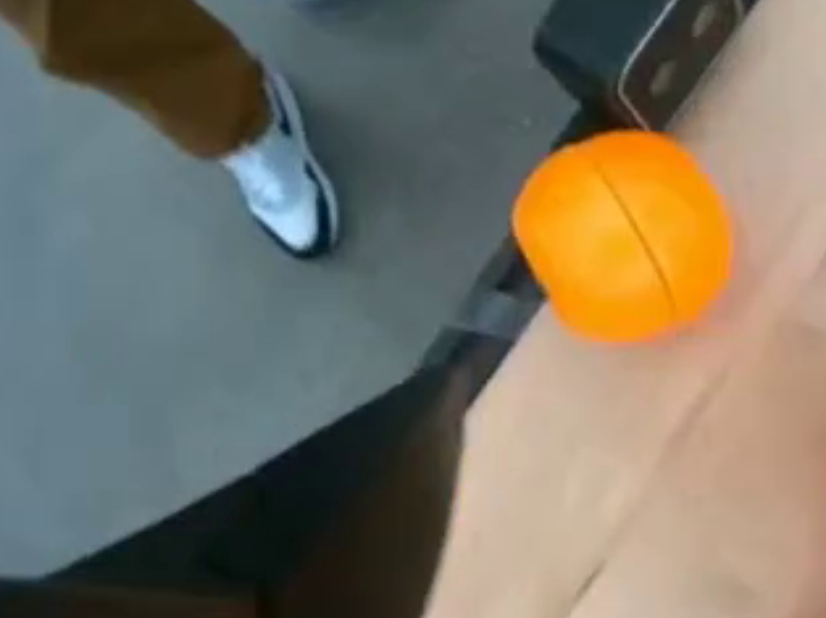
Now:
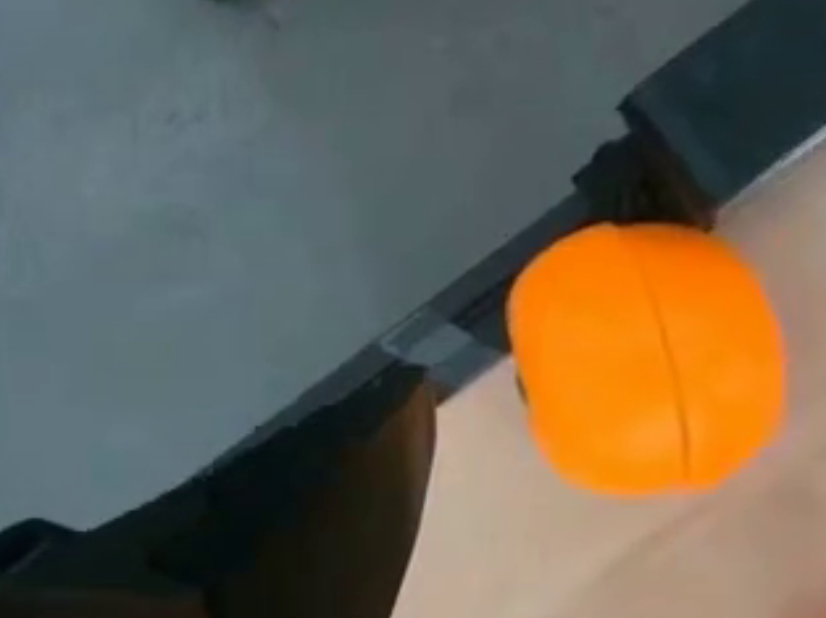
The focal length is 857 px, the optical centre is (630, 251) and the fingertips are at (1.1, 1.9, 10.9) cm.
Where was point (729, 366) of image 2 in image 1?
[678, 214]
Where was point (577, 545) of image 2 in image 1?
[639, 426]
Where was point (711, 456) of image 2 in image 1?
[686, 285]
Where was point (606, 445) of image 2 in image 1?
[605, 299]
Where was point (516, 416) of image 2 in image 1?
[554, 325]
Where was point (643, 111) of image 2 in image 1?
[555, 46]
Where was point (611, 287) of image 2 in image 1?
[578, 186]
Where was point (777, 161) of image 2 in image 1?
[645, 37]
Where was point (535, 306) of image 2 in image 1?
[529, 219]
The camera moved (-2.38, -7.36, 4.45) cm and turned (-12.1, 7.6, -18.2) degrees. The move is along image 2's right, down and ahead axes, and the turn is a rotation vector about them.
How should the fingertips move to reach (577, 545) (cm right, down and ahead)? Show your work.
Same point in image 1: (639, 426)
Lens distortion: small
Without the rotation = (639, 426) rotated by (12.1, -7.6, 18.2) degrees = (501, 222)
Parallax in y = 222 − 545 = -323 px
Pixels from centre = 222 − 251 = -29 px
Depth = (focal length × move down − pixels from centre × move ahead) ÷ parallax = (857 × (-7.36) − (-29) × 4.45) ÷ (-323) = (-6307.52 − (-129.05)) ÷ (-323) = -6178.47 ÷ (-323) = 19.1 cm
Right of the camera = (x − centre x) × depth ÷ focal length = (577 − 630) × 19.1 ÷ 857 = -1.2 cm
Down from the camera = (y − centre y) × depth ÷ focal length = (545 − 251) × 19.1 ÷ 857 = 6.6 cm
From the fingertips = (right, down, depth) − fingertips = (-1.2, 6.6, 19.1) − (1.1, 1.9, 10.9) = (-2.3, 4.7, 8.2) cm
Would the fingertips close on that exact spot? no
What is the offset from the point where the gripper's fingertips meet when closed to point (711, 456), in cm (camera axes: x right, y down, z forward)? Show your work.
Same point in image 1: (686, 285)
Lens distortion: small
Without the rotation = (686, 285) rotated by (12.1, -7.6, 18.2) degrees = (589, 103)
Parallax in y = 103 − 456 = -353 px
Pixels from centre = 103 − 251 = -148 px
Depth = (focal length × move down − pixels from centre × move ahead) ÷ parallax = (857 × (-7.36) − (-148) × 4.45) ÷ (-353) = (-6307.52 − (-658.6)) ÷ (-353) = -5648.92 ÷ (-353) = 16.0 cm
Right of the camera = (x − centre x) × depth ÷ focal length = (711 − 630) × 16.0 ÷ 857 = 1.5 cm
Down from the camera = (y − centre y) × depth ÷ focal length = (456 − 251) × 16.0 ÷ 857 = 3.8 cm
From the fingertips = (right, down, depth) − fingertips = (1.5, 3.8, 16.0) − (1.1, 1.9, 10.9) = (0.4, 1.9, 5.1) cm
Would the fingertips close on that exact spot? no
